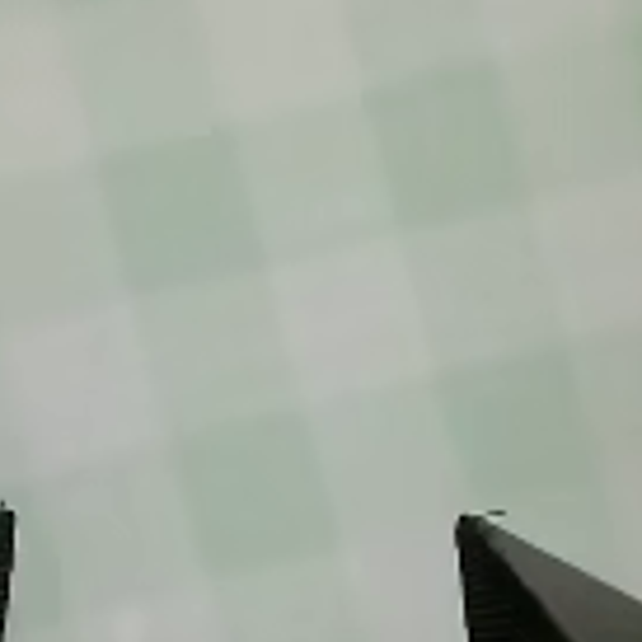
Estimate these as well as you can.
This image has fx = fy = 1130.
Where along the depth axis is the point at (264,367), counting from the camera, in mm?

308 mm

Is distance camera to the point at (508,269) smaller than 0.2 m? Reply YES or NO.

NO

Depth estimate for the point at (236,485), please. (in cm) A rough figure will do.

31 cm

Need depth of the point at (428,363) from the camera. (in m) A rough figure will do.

0.31 m

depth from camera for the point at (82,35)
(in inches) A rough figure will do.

12 in

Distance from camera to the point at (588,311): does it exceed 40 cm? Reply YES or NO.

NO

